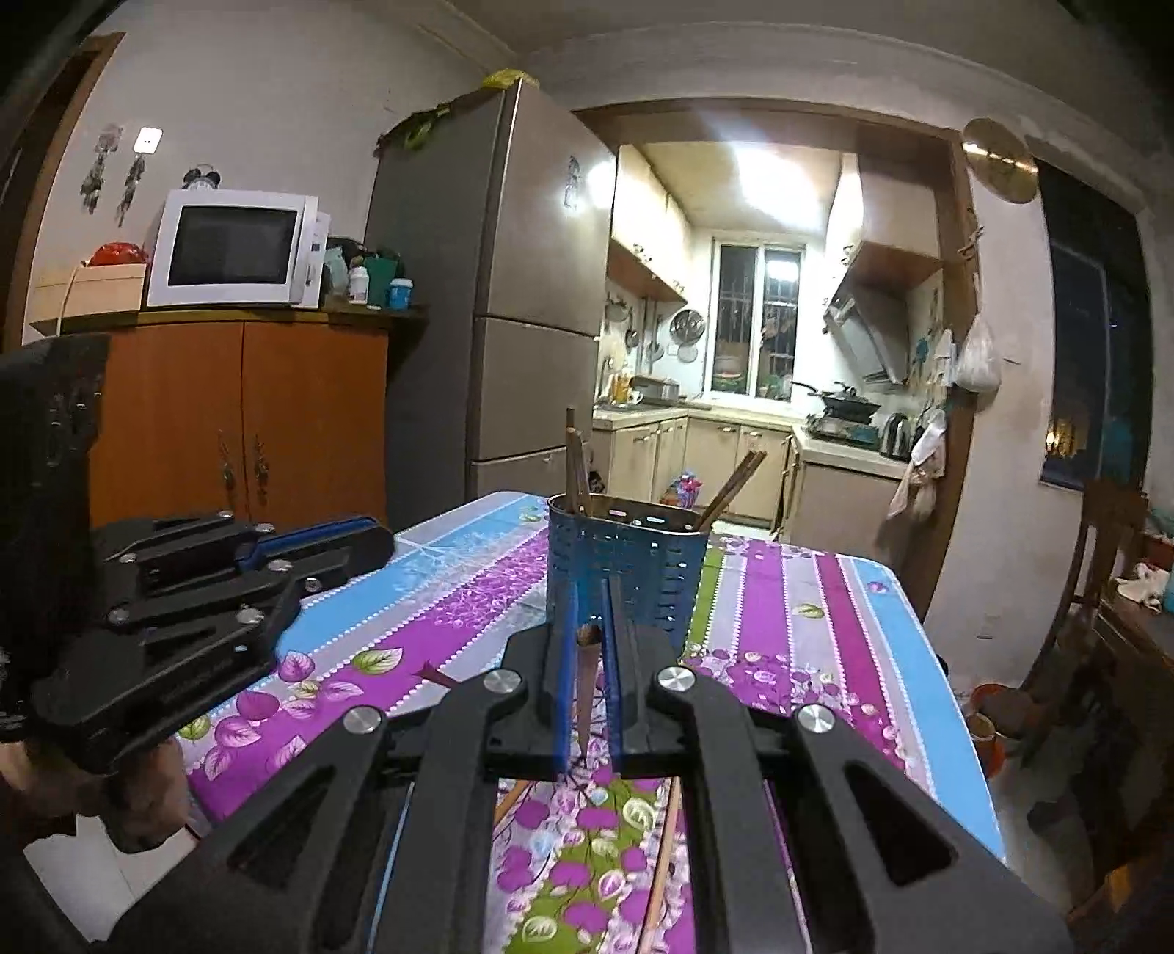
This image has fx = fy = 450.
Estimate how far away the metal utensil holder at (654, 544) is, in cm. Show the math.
Actual span ≈ 14.0 cm
Edges: (548, 552), (698, 584)
Span in pixels = √((698 − 548)² + (584 − 552)²) = 153 px
Depth = focal length × actual span / span in pixels = 450 × 14.0 / 153 = 41.2 cm
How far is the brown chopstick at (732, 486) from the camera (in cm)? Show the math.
Actual span ≈ 8.8 cm
Edges: (699, 531), (760, 450)
Span in pixels = √((760 − 699)² + (531 − 450)²) = 101 px
Depth = focal length × actual span / span in pixels = 450 × 8.8 / 101 = 39.2 cm
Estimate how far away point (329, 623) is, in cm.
40.6
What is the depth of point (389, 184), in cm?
110.6
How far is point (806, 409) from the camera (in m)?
3.292
